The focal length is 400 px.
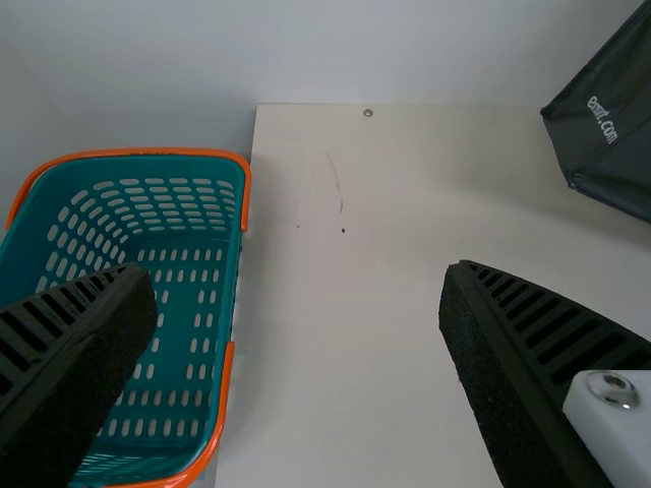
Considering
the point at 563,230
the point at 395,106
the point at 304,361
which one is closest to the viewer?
the point at 304,361

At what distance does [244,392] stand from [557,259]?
0.407 m

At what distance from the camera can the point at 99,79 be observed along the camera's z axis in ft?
1.928

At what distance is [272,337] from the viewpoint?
0.448m

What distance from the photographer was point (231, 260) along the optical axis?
0.430 metres

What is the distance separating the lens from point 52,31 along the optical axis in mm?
522

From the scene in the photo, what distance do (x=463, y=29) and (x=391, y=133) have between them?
16.1 centimetres

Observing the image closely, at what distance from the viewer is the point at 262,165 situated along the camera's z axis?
56.2cm

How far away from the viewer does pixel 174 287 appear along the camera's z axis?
634 millimetres

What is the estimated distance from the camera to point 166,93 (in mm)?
607

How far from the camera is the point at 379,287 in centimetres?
47.5

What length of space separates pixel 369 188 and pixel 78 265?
1.344ft

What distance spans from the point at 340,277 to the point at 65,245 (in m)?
0.360

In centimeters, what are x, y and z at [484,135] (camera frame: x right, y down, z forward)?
(23.7, -15.2, 58.8)

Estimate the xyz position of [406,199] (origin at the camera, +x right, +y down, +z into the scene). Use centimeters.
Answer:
(10.9, -5.1, 53.4)

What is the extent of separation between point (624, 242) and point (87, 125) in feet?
2.705

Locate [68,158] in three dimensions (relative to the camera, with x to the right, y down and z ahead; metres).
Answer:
(-0.335, -0.104, 0.513)

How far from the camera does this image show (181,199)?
0.602 m

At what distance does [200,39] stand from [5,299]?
1.281 ft

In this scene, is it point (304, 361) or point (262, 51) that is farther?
point (262, 51)

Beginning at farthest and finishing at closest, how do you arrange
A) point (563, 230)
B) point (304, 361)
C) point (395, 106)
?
point (395, 106), point (563, 230), point (304, 361)

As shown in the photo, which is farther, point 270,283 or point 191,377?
point 191,377

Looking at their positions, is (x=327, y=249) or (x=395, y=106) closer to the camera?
(x=327, y=249)
